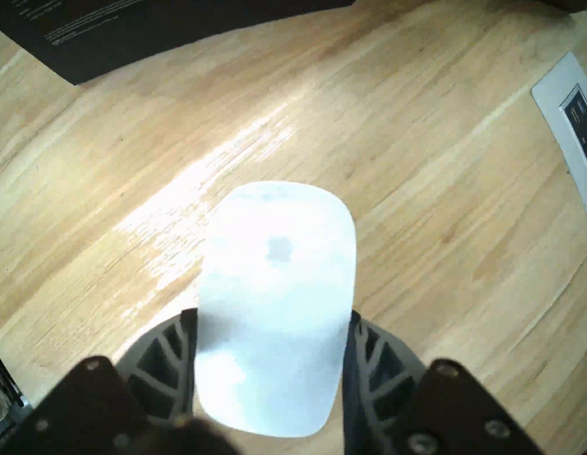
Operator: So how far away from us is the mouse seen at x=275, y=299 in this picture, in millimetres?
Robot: 97 millimetres
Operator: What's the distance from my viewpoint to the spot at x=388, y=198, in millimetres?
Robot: 194 millimetres
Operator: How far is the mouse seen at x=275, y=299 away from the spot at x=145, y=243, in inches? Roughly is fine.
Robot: 5 inches
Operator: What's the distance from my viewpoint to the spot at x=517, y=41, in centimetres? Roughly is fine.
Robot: 21 centimetres
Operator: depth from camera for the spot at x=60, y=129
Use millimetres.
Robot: 165 millimetres
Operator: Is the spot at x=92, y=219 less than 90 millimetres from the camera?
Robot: no
